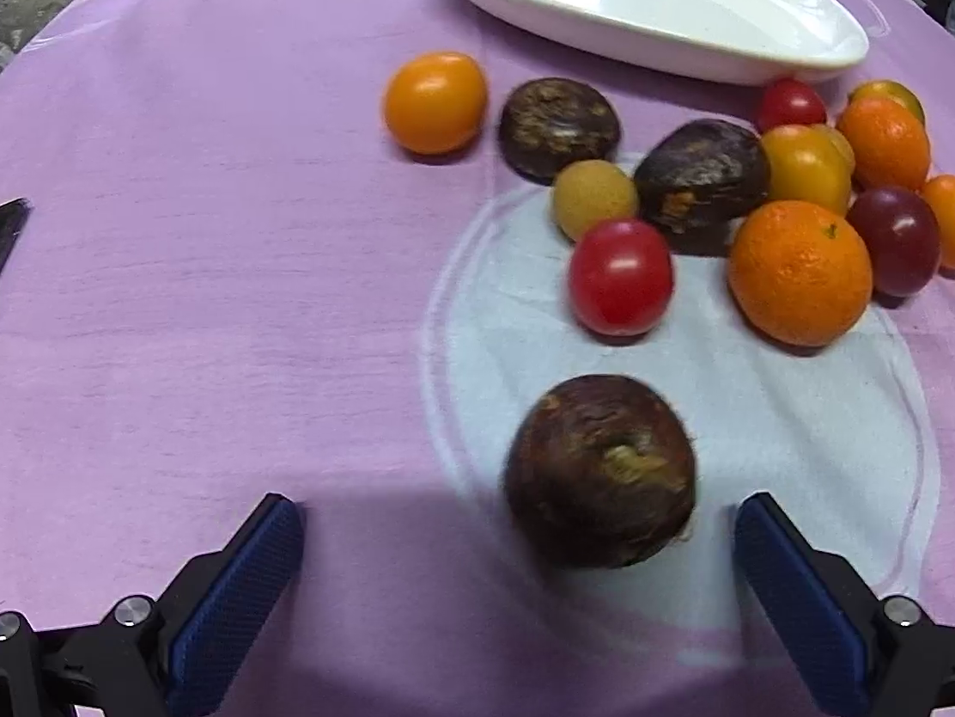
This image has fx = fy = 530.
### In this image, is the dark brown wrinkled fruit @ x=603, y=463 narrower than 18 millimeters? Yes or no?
No

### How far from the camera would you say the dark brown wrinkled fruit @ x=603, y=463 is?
Approximately 101 millimeters

